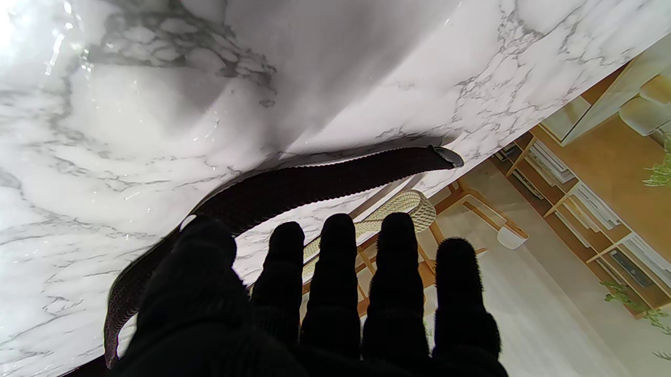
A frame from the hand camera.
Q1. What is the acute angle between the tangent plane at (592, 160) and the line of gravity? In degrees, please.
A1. 1°

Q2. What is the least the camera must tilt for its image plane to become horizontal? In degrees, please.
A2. 67°

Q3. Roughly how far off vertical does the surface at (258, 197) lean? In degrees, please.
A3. 10°

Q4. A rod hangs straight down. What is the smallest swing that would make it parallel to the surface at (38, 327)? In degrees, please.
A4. 90°

